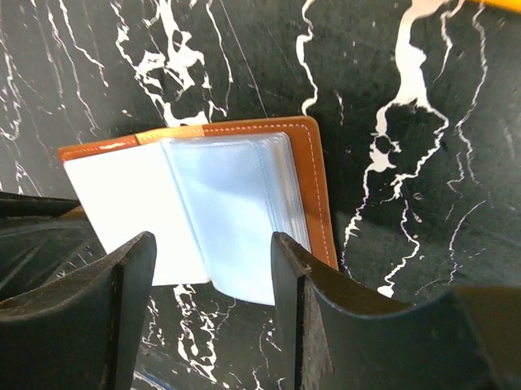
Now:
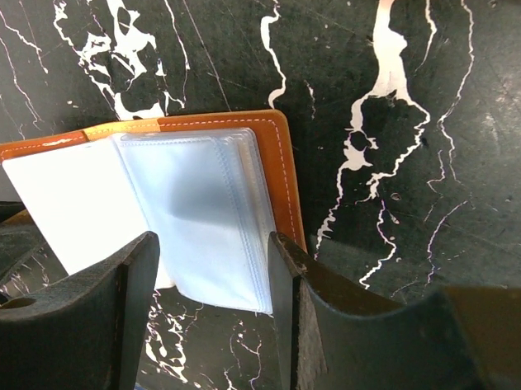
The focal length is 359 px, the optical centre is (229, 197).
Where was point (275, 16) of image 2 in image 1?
[309, 35]
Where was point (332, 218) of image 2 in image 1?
[358, 216]
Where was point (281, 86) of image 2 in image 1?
[314, 96]
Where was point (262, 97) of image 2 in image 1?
[296, 106]
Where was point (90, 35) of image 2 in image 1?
[146, 53]
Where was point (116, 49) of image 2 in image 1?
[169, 65]
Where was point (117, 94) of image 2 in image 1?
[167, 104]
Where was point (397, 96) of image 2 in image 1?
[418, 103]
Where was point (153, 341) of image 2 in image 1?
[185, 339]
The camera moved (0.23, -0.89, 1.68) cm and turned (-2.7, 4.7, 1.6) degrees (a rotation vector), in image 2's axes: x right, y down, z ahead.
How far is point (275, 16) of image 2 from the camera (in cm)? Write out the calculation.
Same point in image 1: (309, 35)
Lens distortion: small
Without the rotation = (309, 35) rotated by (2.7, -4.7, -1.6) degrees = (275, 15)
Parallax in y = 15 - 16 = -1 px, too small to triangulate
Estimated depth ~ 11.3 cm
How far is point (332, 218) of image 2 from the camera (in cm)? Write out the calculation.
Same point in image 1: (358, 216)
Lens distortion: small
Without the rotation = (358, 216) rotated by (2.7, -4.7, -1.6) degrees = (326, 196)
Parallax in y = 196 - 218 = -22 px
Pixels from centre = 196 - 197 = -1 px
Depth = (focal length * move down - pixels from centre * move ahead) / parallax = (359 * (-0.89) - (-1) * 1.68) / (-22) = (-319.51 - (-1.68)) / (-22) = -317.83 / (-22) = 14.4 cm
